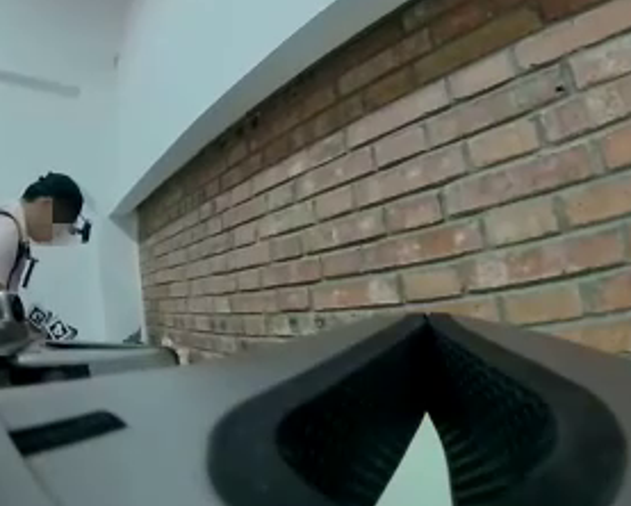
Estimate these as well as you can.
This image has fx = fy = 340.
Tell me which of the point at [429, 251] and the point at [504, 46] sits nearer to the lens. The point at [504, 46]
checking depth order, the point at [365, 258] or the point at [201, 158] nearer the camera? The point at [365, 258]
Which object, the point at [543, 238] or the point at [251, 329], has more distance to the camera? The point at [251, 329]
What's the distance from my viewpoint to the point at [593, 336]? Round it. 35 centimetres
